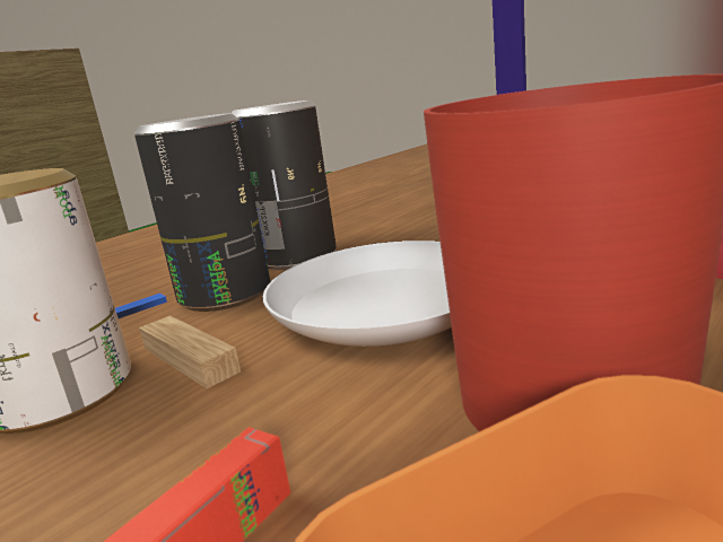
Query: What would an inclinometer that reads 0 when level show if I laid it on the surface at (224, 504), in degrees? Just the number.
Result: 90
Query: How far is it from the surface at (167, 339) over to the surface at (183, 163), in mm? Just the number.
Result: 107
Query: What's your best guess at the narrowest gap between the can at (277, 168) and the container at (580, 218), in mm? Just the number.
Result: 197
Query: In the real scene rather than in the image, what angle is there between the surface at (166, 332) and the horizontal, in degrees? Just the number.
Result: 0
